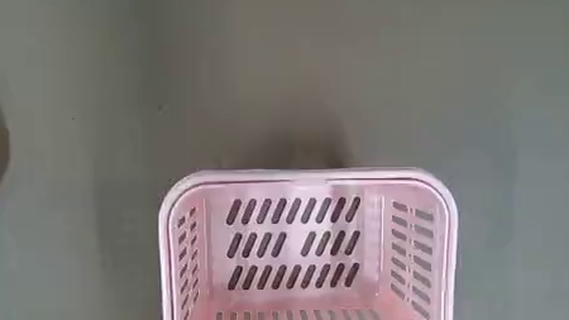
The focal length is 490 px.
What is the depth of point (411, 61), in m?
0.576
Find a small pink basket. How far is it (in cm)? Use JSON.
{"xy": [302, 275], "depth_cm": 61.0}
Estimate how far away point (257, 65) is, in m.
0.573
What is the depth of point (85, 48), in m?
0.565
